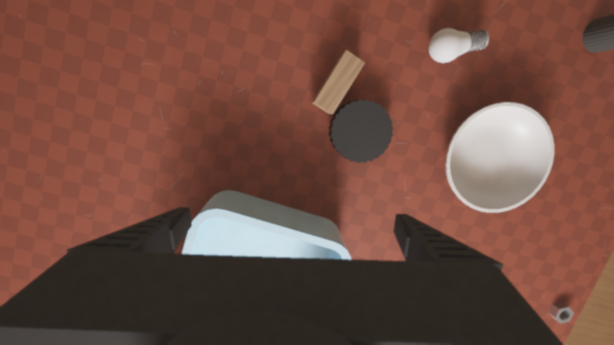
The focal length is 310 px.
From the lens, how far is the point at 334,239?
0.269 meters

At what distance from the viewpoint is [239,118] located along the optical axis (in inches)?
11.47

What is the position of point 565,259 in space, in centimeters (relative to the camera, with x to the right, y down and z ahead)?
(29.3, 9.8, 34.8)

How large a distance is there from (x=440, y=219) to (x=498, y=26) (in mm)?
196

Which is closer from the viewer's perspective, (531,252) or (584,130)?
(584,130)

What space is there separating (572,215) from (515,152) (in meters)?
0.107

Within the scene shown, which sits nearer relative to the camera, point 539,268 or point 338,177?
point 338,177

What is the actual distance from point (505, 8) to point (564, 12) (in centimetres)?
6.0

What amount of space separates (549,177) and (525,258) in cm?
9.3

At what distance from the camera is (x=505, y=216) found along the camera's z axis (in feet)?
1.088

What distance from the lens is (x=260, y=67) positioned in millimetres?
283

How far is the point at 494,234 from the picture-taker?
0.335 m

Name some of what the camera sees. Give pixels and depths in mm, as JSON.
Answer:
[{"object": "block", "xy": [338, 81], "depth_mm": 266}, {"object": "nut", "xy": [560, 312], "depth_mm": 350}, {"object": "bowl", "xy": [500, 157], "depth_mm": 313}, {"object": "cap", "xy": [361, 130], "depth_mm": 282}, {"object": "bulb", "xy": [456, 43], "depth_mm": 263}]

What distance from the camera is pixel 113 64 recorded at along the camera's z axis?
0.274 meters

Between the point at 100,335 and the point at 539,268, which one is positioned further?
the point at 539,268

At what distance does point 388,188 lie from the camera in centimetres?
31.6

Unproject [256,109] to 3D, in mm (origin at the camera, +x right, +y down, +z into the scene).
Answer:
(-48, -60, 291)

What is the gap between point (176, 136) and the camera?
29.1 centimetres
